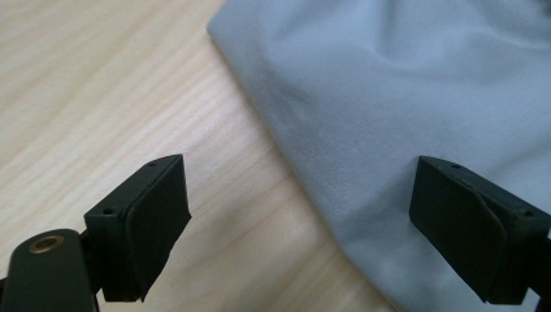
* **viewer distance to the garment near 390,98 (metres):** 0.104
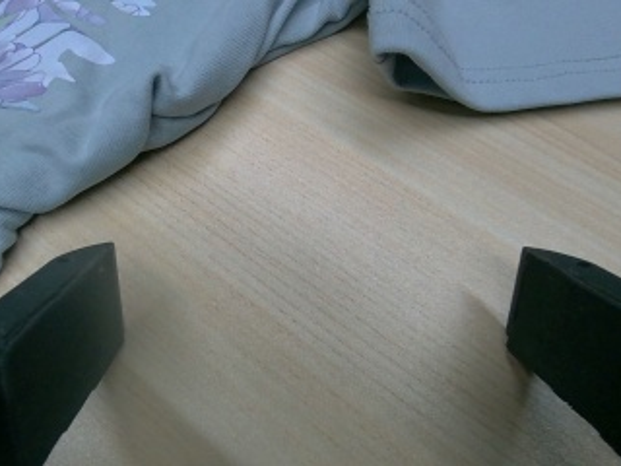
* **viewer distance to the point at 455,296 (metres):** 0.106
